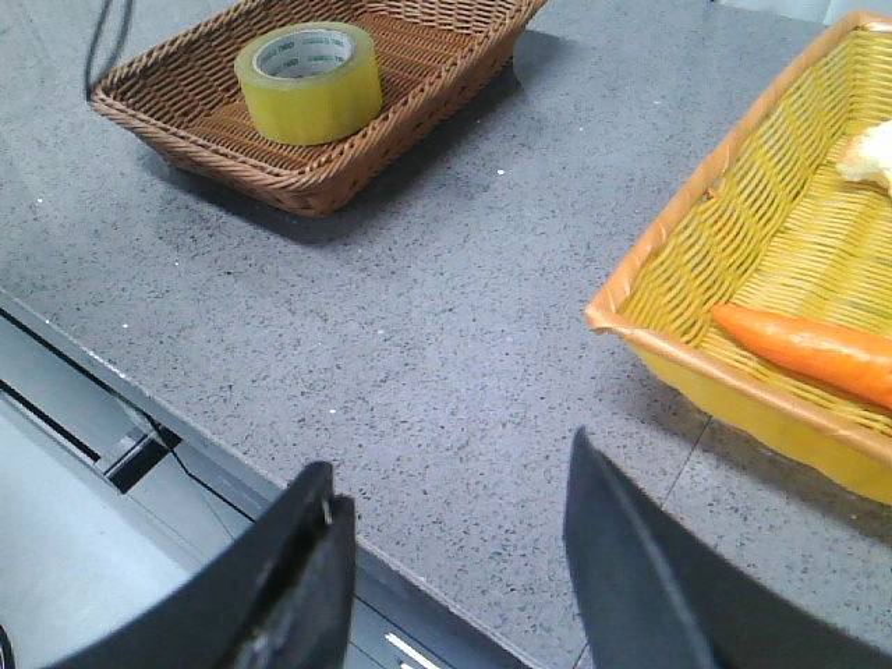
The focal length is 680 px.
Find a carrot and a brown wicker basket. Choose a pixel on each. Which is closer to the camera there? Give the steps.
Carrot: pixel (846, 358), depth ≈ 33.4 cm
Brown wicker basket: pixel (174, 96), depth ≈ 58.3 cm
Compare the depths: 33.4 < 58.3
Closer: carrot
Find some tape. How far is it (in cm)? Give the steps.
Pixel: (301, 103)
Edge pixels: (244, 95), (377, 71)
Size in pixels = sqrt((377 - 244)^2 + (95 - 71)^2) = 135 px
Physical size ≈ 10.5 cm
Distance = focal length * physical size / size in pixels = 680 * 10.5 / 135 = 52.9 cm
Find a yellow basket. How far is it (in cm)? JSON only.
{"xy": [763, 230], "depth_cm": 43.4}
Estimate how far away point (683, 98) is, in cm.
57.8
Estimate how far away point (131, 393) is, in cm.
42.8
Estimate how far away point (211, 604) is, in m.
0.073
